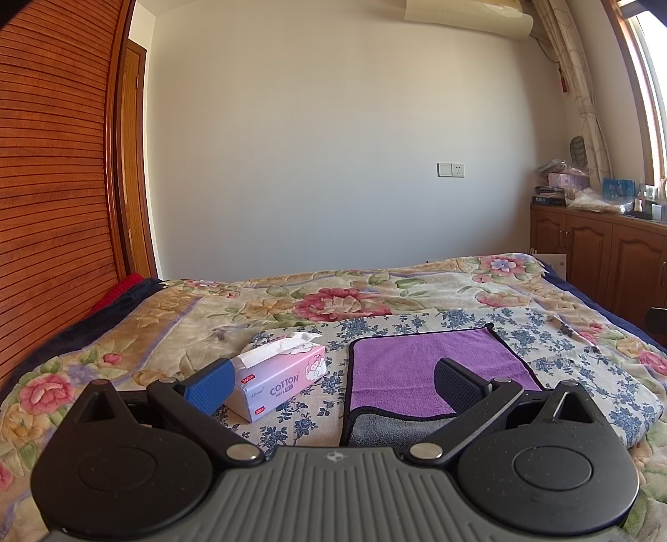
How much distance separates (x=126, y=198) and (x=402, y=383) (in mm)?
1869

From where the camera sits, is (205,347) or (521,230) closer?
(205,347)

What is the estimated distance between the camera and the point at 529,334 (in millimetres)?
542

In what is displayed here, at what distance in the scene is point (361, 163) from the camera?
1713 mm

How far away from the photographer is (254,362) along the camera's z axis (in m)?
0.37

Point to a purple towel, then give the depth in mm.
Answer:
(413, 363), 494 mm

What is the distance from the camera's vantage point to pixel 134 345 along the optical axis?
0.59 meters

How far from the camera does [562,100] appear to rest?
1.49 metres

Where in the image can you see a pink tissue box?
(279, 382)

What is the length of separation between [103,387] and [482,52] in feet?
7.75

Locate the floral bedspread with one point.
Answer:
(334, 300)

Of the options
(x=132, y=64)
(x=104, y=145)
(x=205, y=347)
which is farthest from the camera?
(x=132, y=64)

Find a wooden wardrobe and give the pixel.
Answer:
(54,188)

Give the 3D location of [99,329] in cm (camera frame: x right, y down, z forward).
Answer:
(-59.3, 10.0, 60.3)

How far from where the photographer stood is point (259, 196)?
69.67 inches

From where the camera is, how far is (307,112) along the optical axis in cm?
162.0

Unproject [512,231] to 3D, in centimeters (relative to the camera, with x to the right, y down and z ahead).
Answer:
(117.1, -38.3, 180.5)

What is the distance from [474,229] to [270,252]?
1.29m

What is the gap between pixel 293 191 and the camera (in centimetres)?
176.3

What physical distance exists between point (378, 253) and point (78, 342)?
1.62 meters

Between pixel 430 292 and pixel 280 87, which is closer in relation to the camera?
pixel 430 292
